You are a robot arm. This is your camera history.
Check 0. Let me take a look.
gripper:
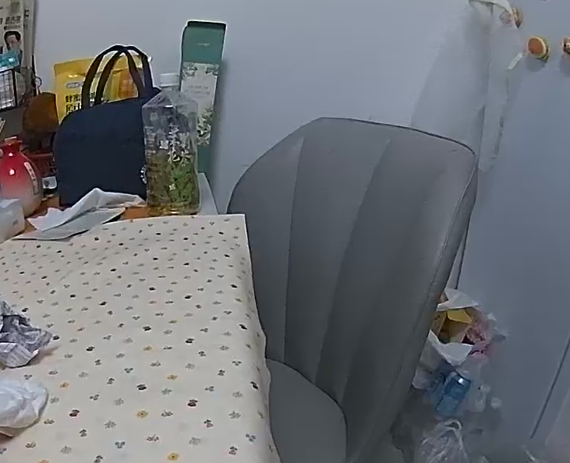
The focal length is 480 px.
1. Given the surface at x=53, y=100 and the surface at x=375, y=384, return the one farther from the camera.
the surface at x=53, y=100
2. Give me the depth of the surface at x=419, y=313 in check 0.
around 571 mm
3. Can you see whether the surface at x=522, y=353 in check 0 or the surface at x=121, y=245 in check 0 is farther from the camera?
the surface at x=522, y=353 in check 0
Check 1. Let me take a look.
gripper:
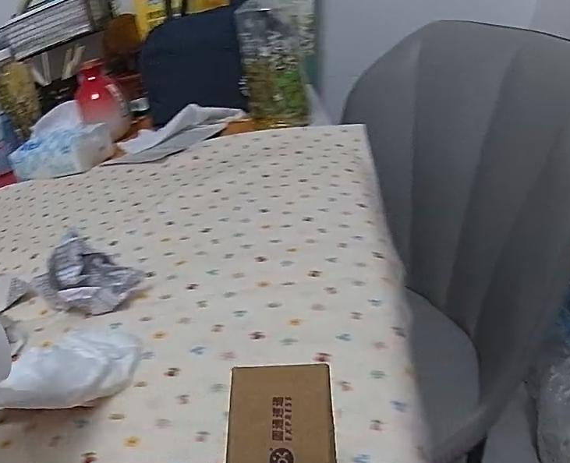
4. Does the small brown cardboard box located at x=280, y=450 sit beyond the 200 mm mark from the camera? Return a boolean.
false
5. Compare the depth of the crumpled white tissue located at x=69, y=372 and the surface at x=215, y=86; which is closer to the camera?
the crumpled white tissue located at x=69, y=372
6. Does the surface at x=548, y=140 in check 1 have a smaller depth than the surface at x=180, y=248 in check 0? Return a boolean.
true
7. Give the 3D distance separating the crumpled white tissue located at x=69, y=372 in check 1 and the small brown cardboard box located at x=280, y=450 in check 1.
around 180 mm
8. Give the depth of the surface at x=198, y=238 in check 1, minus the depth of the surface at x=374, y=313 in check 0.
-285 mm
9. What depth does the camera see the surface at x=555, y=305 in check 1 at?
around 478 mm
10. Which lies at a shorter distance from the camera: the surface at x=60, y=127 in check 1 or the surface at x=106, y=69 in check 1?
the surface at x=60, y=127 in check 1
